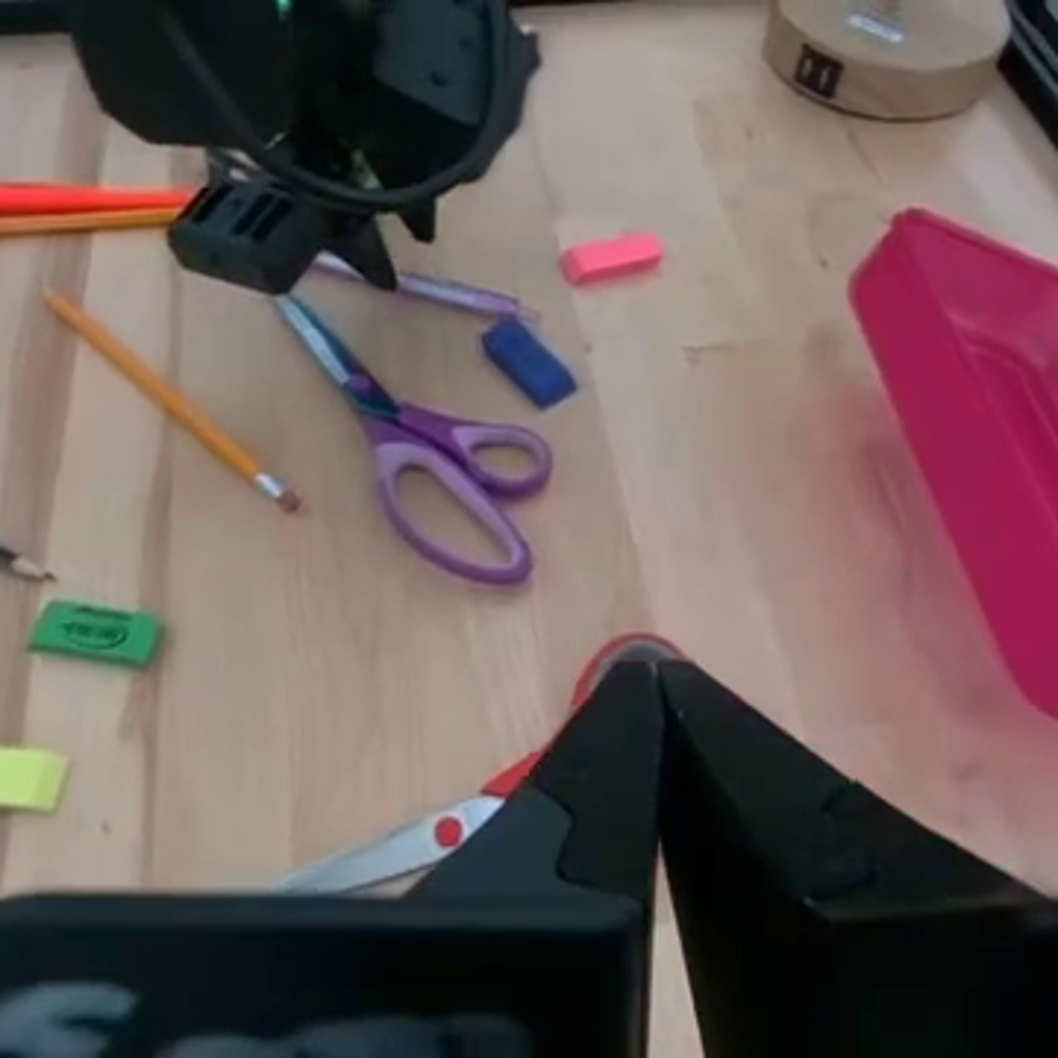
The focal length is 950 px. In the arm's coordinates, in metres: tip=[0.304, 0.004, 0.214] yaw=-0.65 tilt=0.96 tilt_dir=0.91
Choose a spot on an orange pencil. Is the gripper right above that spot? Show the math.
Orange pencil: at (92, 333)
Going straight down, the gripper lands at: (582, 1000)
Offset right in the picture ≈ -0.220 m
Offset up in the picture ≈ 0.275 m
Picture right, in the arm's axes = (cos(yaw), sin(yaw)) = (cos(-0.65), sin(-0.65)) = (0.796, -0.605)
Picture up, in the arm's axes = (-sin(yaw), cos(yaw)) = (0.605, 0.796)
Move = offset right * picture right + offset up * picture up = -0.220 * (0.796, -0.605) + 0.275 * (0.605, 0.796) = (-0.009, 0.352) m
Target = tip + move = (0.304, 0.004) + (-0.009, 0.352) = (0.295, 0.356) m
Length of the move = sqrt((-0.009)^2 + 0.352^2) = 0.352 m
Lined up (within 0.02 m)? 0.352 >= 0.02, so no
